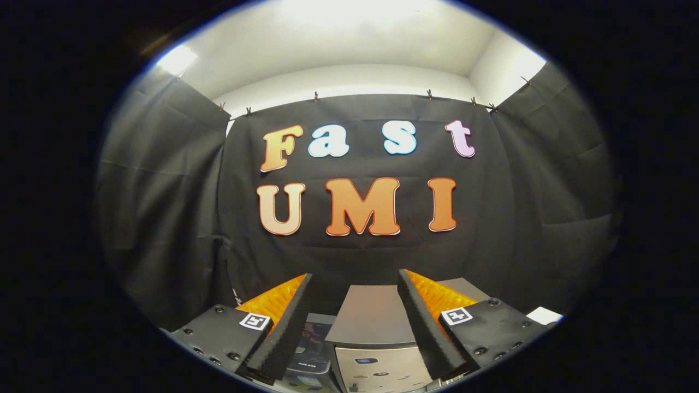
What distance separates the spot at (245, 177) from the spot at (301, 158) (inches)? A rough figure will do. -> 17 inches
how far away is the spot at (342, 280) from the camera in this shot
Measure in inches. A rough figure will do. -> 35 inches from the camera.
How far from the spot at (424, 97) is the spot at (397, 72) (inches)? A rough figure will do. -> About 19 inches, straight-line.
Estimate depth: the spot at (301, 158). Measure in inches. A rough figure will do. -> Roughly 39 inches.
